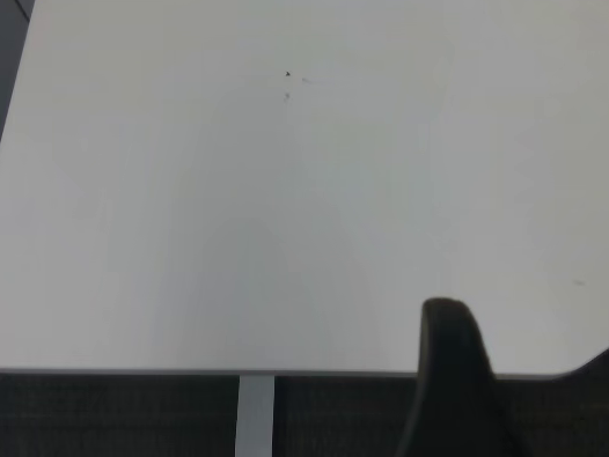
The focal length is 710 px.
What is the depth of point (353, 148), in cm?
53.9
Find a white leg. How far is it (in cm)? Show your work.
Location: (254, 415)
Edge pixels: (237, 415), (272, 417)
Span in pixels = sqrt((272 - 237)^2 + (417 - 415)^2) = 35 px
Real span: about 6.1 cm
Distance = focal length * real span / span in pixels = 710 * 6.1 / 35 = 123.7 cm
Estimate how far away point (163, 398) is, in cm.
128.9
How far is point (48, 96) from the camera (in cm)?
57.5
